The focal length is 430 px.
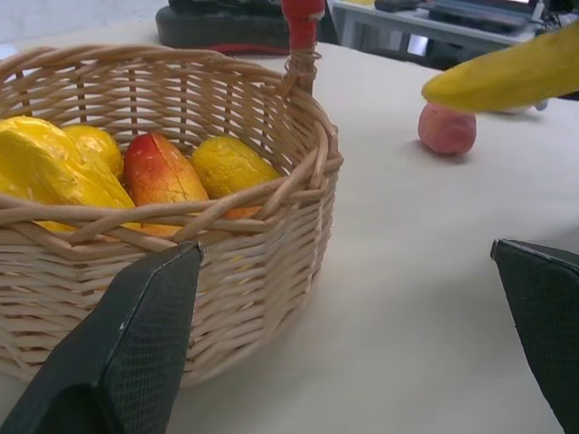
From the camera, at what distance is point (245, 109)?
0.952ft

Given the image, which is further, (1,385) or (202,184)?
(202,184)

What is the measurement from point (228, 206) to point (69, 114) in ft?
0.618

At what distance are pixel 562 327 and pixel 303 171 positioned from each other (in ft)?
0.396

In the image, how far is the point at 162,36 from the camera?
72.5 cm

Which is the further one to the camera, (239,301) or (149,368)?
(239,301)

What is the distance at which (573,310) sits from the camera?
2.77 inches

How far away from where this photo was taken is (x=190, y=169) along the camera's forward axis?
0.965 ft

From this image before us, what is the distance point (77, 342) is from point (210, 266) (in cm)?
10.1

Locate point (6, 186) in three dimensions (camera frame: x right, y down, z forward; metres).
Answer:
(-0.138, -0.015, 0.208)

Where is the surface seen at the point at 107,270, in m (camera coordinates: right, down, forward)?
(-0.064, 0.019, 0.150)

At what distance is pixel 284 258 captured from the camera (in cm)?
20.0

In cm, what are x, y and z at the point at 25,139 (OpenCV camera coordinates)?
(-13.1, -3.8, 21.1)

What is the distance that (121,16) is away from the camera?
0.784m

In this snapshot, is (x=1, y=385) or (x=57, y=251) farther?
(x=1, y=385)

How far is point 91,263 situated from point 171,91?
7.42 inches

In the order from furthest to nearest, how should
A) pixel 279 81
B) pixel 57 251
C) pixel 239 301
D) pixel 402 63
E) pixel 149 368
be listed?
pixel 402 63, pixel 279 81, pixel 239 301, pixel 57 251, pixel 149 368

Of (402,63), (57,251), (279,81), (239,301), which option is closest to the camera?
(57,251)

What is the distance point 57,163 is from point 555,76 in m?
0.252

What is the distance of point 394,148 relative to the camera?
0.462m

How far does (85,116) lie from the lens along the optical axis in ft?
0.952

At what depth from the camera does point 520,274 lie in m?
0.090
